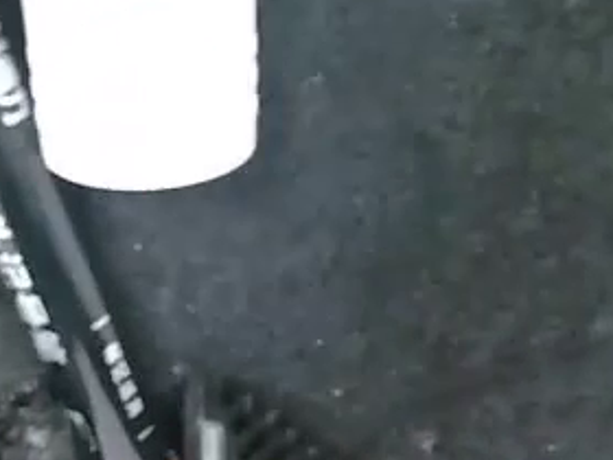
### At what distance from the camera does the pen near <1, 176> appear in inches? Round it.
4 inches

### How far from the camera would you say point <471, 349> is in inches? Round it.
5 inches

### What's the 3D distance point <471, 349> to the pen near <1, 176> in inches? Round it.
3 inches

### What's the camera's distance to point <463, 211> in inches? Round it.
5 inches

